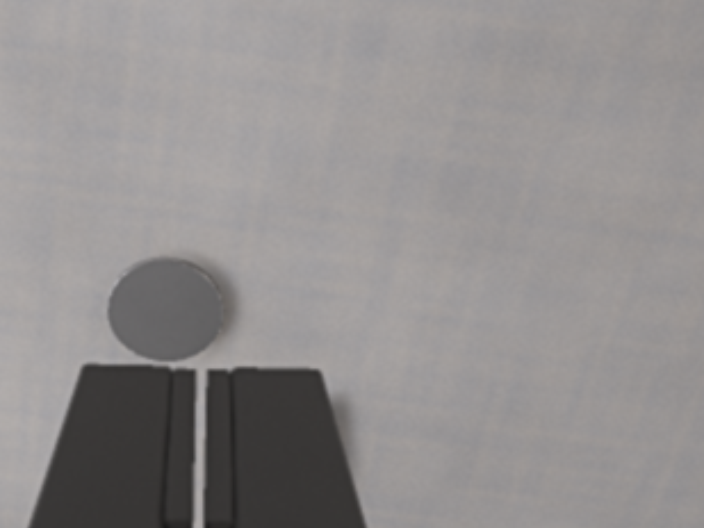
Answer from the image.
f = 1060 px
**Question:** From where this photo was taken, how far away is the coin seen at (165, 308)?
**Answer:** 19.8 centimeters

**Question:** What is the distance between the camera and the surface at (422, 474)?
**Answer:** 22.4 centimeters

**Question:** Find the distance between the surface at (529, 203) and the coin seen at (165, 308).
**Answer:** 7.0 centimeters

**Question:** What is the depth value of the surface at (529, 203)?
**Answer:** 19.7 centimeters

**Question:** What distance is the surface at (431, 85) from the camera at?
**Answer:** 18.5 centimeters

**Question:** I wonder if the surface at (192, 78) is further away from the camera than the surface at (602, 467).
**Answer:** nope

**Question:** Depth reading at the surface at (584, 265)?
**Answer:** 20.4 centimeters

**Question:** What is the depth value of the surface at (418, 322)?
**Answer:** 20.7 centimeters

